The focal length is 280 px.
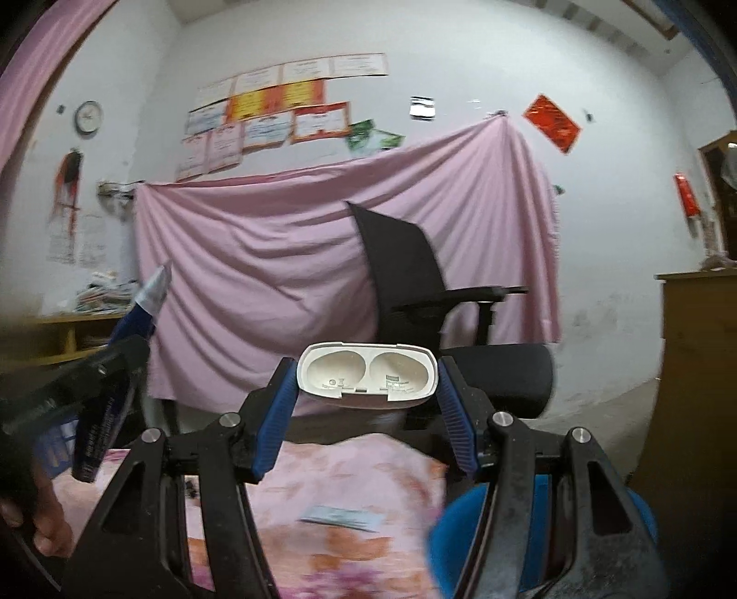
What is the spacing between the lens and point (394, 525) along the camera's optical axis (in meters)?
0.186

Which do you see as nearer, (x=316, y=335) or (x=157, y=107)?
(x=316, y=335)

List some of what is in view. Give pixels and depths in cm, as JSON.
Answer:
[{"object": "bedspread", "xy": [349, 479], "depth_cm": 26.3}, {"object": "curtain", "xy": [286, 257], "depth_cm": 107.6}, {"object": "white two-cavity plastic tray", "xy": [365, 376], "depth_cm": 10.6}]

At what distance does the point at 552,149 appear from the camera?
1.119m

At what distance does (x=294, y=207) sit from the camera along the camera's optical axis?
3.564 feet

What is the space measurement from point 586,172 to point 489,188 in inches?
29.14

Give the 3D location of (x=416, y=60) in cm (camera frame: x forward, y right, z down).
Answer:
(114.1, 29.1, -128.0)

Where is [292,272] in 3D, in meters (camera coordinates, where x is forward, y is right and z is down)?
(1.073, -0.276, -0.084)

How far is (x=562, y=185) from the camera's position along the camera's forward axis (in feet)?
3.662

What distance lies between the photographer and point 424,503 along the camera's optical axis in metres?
0.247

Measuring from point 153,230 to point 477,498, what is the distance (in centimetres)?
150.9

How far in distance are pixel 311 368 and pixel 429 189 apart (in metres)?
1.128

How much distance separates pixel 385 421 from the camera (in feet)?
3.573

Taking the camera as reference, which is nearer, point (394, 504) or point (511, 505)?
point (511, 505)

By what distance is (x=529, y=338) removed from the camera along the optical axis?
1035 mm

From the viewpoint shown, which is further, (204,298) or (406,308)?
(204,298)

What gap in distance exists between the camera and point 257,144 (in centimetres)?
115.5

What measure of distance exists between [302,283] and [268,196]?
0.390 meters
